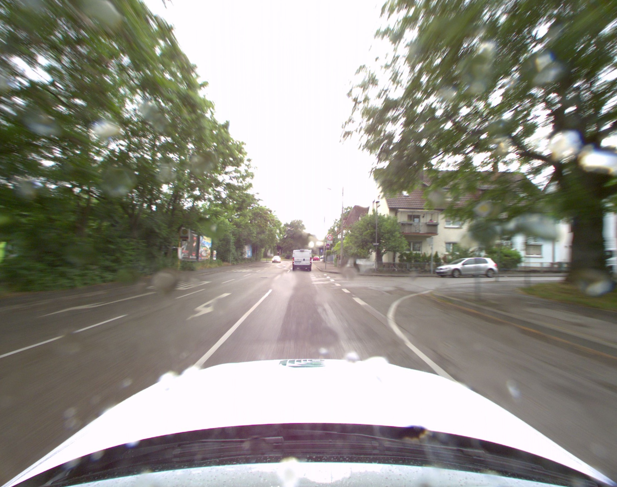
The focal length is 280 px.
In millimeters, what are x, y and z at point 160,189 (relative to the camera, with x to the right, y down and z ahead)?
(-7287, -2616, 13538)

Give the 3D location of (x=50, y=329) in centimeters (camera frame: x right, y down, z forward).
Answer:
(-545, 180, 561)

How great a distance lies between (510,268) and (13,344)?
1179 inches

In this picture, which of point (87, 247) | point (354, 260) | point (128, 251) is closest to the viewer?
point (87, 247)

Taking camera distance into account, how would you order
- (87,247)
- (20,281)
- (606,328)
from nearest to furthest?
1. (606,328)
2. (20,281)
3. (87,247)

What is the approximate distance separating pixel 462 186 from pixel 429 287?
18.5 feet

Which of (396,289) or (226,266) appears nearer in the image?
(396,289)

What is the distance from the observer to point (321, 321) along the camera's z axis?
6649mm

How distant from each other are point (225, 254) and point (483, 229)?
1214 inches

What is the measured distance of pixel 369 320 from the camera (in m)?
6.75

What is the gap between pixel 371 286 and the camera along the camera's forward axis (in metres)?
14.8

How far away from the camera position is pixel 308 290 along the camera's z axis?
42.2 feet

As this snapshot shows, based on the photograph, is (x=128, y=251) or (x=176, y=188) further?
(x=128, y=251)

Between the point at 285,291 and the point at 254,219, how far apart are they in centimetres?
3522

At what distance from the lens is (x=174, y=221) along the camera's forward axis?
18.7 meters

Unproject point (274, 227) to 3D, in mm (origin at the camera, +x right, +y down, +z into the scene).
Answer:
(-6636, -2937, 53547)

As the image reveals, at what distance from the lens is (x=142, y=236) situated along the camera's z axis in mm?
16974

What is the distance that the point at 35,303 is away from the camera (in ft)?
26.1

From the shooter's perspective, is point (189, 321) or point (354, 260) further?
point (354, 260)

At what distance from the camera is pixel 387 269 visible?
27.9 metres

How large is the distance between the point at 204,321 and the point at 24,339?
3.22 m

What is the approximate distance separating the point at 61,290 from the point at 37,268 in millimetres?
1091

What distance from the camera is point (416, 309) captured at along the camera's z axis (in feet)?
26.8
